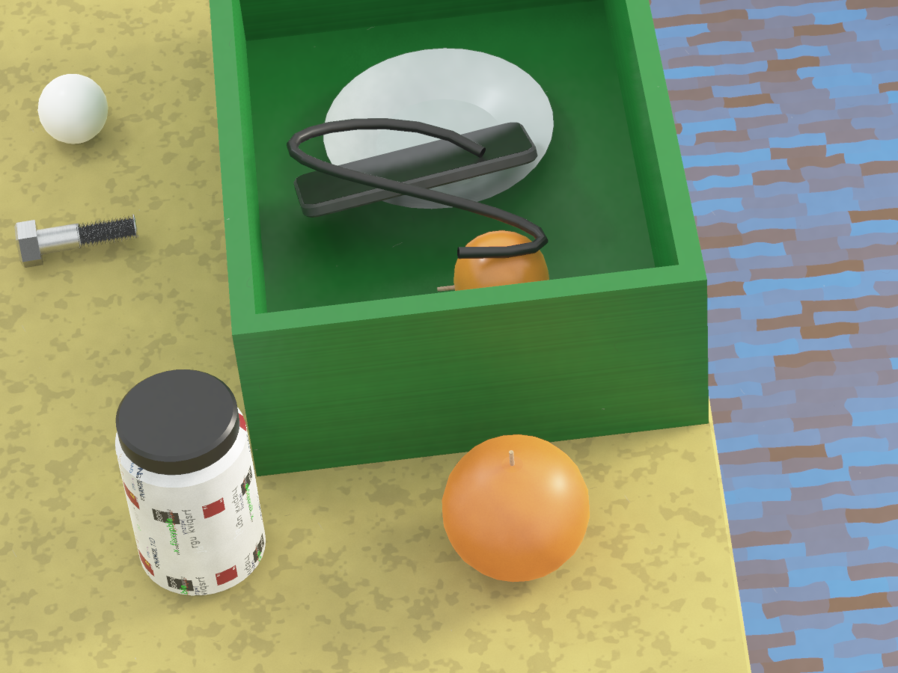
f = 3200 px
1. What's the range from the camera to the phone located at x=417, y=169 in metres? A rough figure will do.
Close to 1.9 m.
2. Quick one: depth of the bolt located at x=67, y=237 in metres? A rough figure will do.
I'd say 1.9 m.
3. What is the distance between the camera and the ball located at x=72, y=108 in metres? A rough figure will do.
I'd estimate 2.0 m.
